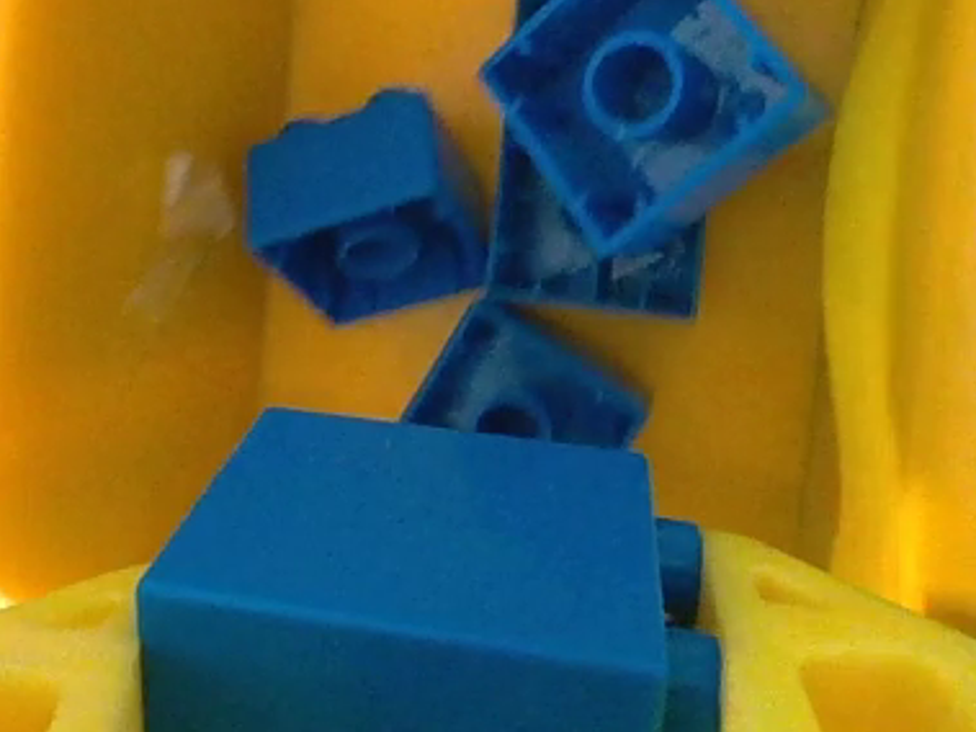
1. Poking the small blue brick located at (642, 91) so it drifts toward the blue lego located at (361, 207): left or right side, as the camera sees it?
right
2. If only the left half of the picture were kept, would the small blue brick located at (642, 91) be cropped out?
yes
